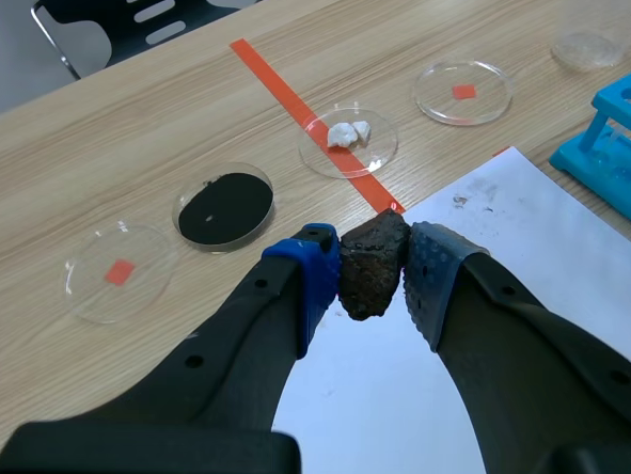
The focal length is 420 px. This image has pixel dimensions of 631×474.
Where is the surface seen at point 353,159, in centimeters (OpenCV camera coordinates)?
(3.4, -6.8, 37.1)

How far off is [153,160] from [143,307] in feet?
0.508

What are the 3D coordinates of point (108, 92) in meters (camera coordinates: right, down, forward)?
(-0.232, -0.162, 0.471)

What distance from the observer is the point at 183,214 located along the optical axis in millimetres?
359

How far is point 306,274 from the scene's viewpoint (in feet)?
0.377

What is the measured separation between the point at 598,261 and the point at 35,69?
3.675 feet

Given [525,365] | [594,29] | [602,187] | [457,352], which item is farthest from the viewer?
[594,29]

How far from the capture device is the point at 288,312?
4.27 inches

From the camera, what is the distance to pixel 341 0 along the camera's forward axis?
0.517 m

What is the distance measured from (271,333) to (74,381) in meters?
0.261

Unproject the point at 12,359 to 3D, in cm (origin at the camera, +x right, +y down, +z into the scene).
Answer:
(-22.0, 8.9, 30.6)

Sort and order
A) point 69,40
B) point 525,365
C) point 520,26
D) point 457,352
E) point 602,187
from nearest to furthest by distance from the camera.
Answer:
point 525,365
point 457,352
point 602,187
point 520,26
point 69,40

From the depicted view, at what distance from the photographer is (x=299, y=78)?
442 millimetres

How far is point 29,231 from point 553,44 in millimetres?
528

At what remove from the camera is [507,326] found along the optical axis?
0.092 m

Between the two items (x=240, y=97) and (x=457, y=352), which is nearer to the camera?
(x=457, y=352)

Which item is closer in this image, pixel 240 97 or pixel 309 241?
pixel 309 241

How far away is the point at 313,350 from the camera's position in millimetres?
281

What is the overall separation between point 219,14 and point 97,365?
104.8cm

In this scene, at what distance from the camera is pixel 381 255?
134mm

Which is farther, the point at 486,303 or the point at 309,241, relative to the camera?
the point at 309,241

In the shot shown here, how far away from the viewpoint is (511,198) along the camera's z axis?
1.073ft

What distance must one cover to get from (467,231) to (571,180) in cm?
9.9
